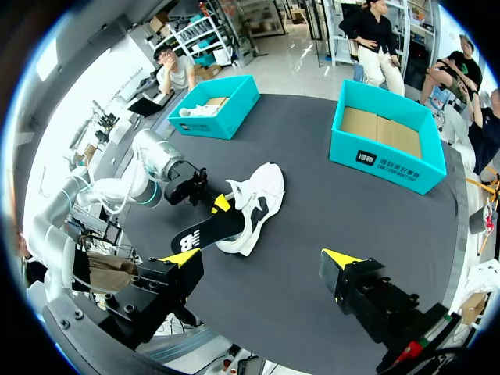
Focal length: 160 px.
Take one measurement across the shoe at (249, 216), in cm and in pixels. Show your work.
Actual size ≈ 26.2 cm
Edges: (243, 254), (259, 167)
Size in pixels = √((259 - 243)² + (254 - 167)²) = 88 px
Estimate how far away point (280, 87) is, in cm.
198.2
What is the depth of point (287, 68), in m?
2.18
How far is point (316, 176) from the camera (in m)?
0.48
